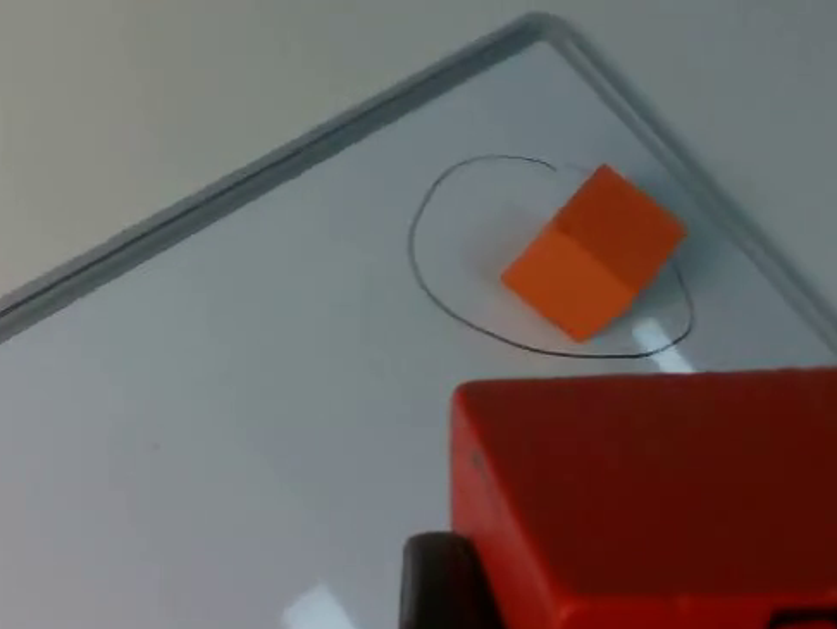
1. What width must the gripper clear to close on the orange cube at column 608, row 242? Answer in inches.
1.9 inches
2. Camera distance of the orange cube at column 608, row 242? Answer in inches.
18.3 inches
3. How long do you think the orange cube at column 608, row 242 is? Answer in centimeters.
7.1 centimeters
